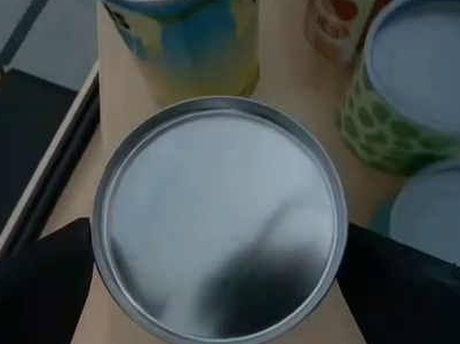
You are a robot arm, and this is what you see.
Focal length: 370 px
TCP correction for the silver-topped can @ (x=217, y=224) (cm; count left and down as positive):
0.2, -1.1
